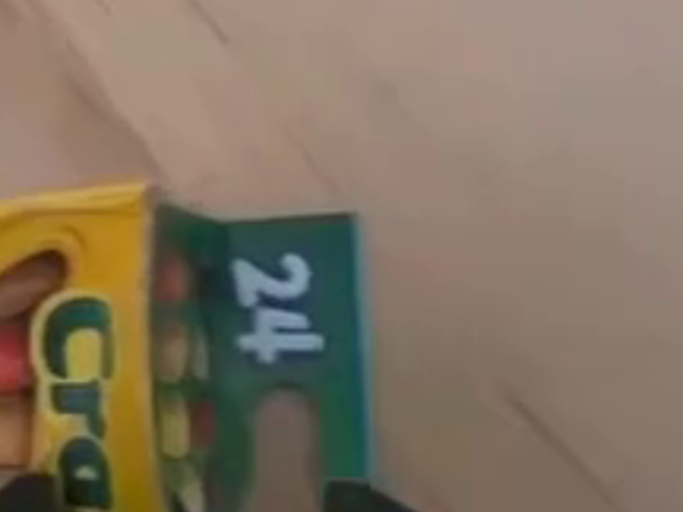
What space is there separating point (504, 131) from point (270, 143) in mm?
26

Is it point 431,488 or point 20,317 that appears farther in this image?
point 431,488

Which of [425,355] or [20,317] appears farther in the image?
[425,355]

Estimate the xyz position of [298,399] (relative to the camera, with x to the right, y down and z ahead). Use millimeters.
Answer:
(-5, 16, 118)

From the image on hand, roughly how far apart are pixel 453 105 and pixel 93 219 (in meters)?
0.05

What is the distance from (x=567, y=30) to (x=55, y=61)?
60mm

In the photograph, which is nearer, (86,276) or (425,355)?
(86,276)

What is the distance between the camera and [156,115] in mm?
125

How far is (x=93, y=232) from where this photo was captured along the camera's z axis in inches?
3.87

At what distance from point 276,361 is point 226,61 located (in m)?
0.04

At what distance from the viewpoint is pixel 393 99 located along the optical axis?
0.408 feet

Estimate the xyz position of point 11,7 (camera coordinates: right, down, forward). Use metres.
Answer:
(-0.042, -0.032, 0.127)

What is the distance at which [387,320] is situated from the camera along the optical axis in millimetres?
121

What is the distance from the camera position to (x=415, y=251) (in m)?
0.12

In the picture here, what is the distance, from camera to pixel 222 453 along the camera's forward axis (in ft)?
0.38

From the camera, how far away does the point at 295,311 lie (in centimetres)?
11.8

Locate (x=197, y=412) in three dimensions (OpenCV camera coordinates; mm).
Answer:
(-15, 17, 109)

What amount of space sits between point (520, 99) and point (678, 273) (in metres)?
0.03

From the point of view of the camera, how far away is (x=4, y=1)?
12.8cm

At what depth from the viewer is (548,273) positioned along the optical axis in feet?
0.40

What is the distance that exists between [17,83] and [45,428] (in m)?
0.05
